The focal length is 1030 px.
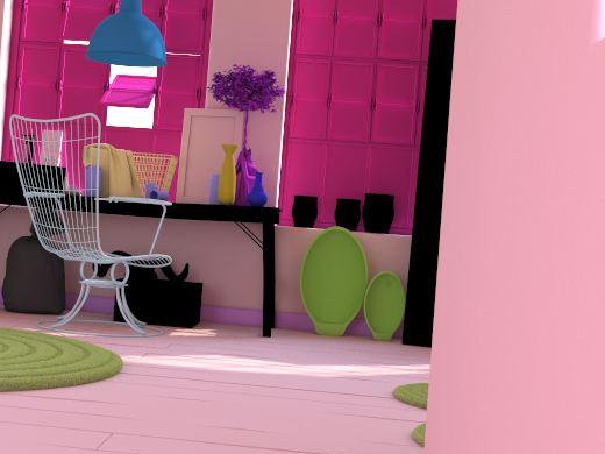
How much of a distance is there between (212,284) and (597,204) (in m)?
6.09

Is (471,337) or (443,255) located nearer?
(471,337)

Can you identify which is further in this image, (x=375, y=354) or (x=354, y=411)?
(x=375, y=354)

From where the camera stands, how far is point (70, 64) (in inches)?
292

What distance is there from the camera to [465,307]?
212 cm

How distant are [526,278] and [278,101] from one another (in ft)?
18.8

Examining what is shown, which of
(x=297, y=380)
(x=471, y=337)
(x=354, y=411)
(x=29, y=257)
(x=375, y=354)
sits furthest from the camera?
(x=29, y=257)

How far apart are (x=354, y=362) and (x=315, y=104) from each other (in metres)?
2.42

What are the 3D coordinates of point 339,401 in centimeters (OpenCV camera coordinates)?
(15, 71, 424)

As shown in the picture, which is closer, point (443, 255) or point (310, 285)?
point (443, 255)

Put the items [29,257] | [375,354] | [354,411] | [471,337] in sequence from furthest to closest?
[29,257]
[375,354]
[354,411]
[471,337]

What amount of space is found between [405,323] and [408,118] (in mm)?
1513

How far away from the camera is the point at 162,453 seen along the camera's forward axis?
2.98 meters

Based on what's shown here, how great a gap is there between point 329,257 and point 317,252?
11 centimetres

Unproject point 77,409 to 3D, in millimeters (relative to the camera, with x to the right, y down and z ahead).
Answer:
(-779, 632, 3528)

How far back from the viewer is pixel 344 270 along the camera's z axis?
23.3 ft

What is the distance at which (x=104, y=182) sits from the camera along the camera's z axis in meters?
6.78

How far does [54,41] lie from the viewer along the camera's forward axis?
24.3ft

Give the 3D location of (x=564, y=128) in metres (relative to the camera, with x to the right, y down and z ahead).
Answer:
(0.34, -0.13, 1.37)

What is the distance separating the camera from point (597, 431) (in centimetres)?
112

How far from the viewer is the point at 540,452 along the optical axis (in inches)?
53.9

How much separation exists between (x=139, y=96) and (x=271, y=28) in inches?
41.8

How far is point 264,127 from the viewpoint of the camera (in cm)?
718
